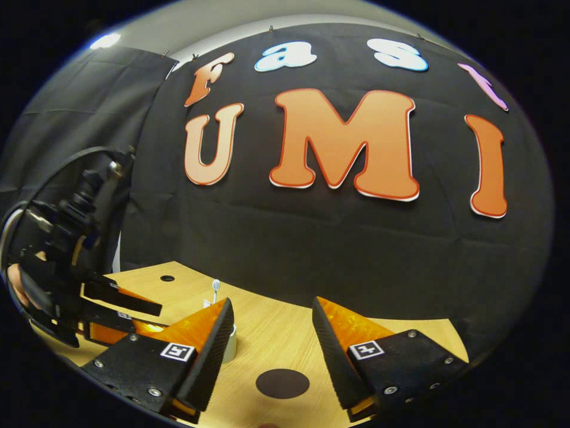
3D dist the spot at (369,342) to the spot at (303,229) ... 37.9 centimeters.
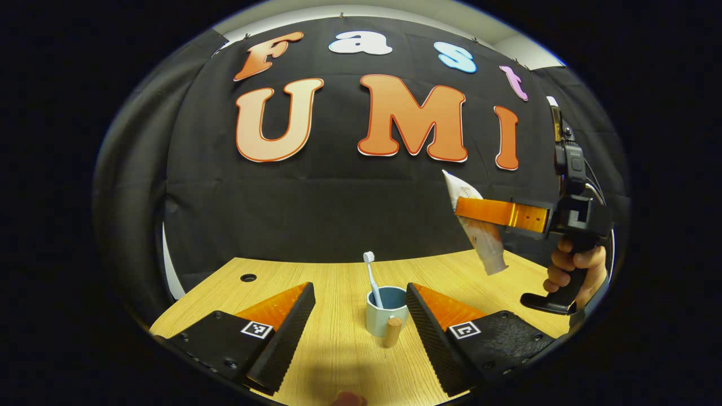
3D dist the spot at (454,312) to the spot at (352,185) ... 50.8 centimeters.
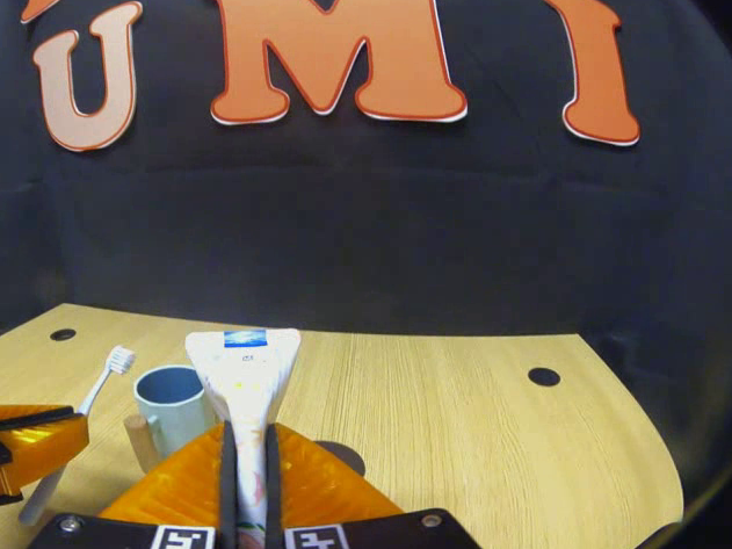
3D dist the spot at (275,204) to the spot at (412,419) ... 36.9 centimeters.
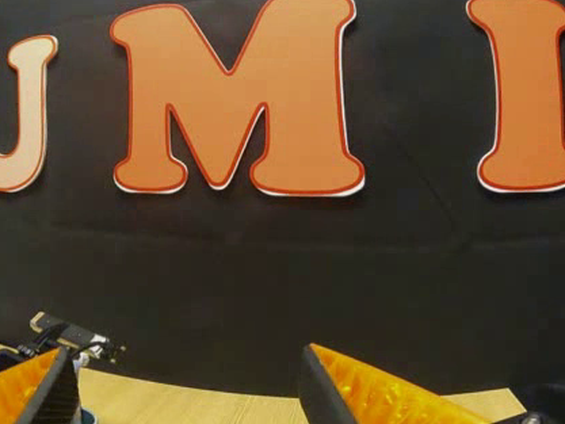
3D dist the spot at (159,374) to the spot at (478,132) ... 61.3 centimeters.
